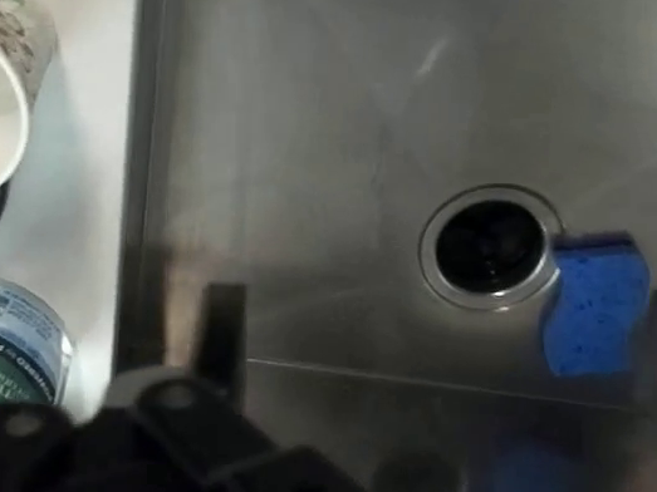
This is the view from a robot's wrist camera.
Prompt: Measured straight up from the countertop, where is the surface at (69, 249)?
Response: approximately 0 millimeters

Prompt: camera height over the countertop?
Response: approximately 491 millimeters

